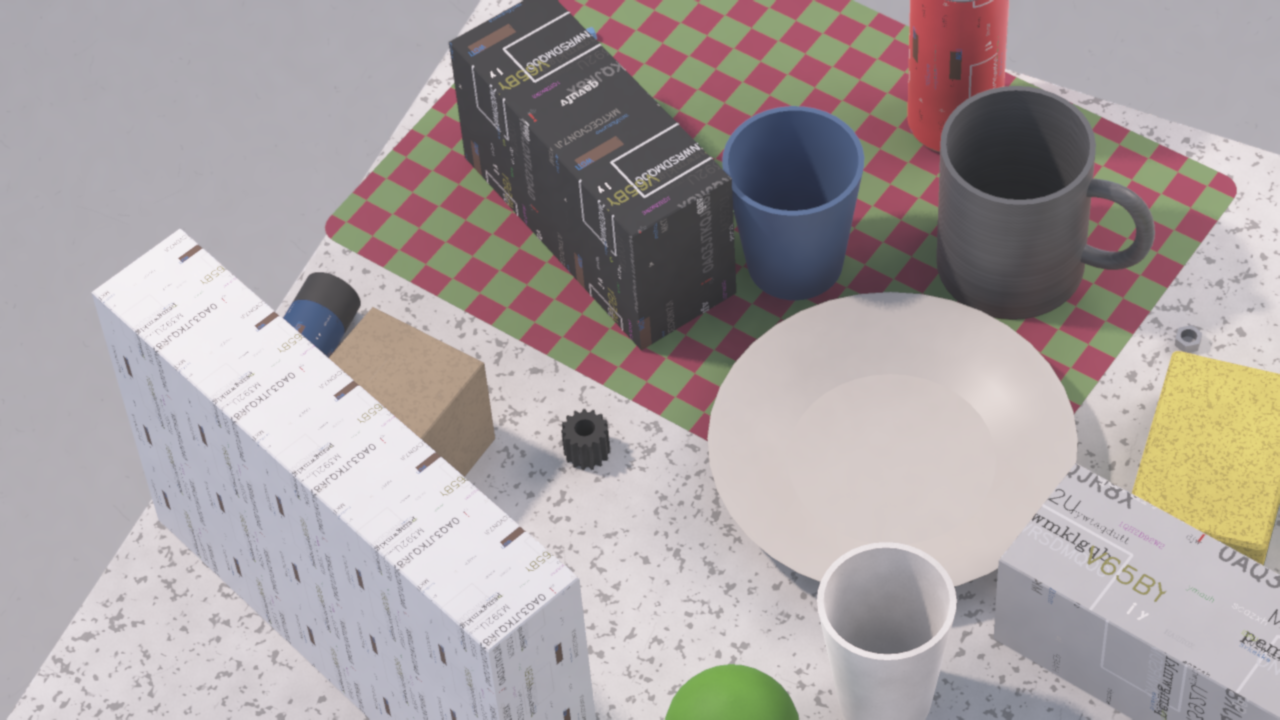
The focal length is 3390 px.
The box near (595, 168) lies at roughly 1.77 m from the camera.
The nut near (1188, 333) lies at roughly 1.81 m from the camera.
Point (537, 516) lies at roughly 1.76 m from the camera.
The cup near (794, 178) lies at roughly 1.84 m from the camera.
Point (932, 499) lies at roughly 1.75 m from the camera.
The mug near (1031, 236) lies at roughly 1.77 m from the camera.
From where the picture was taken, point (271, 295) is about 3.05 m away.
Measured from the camera, point (498, 500) is 1.77 m away.
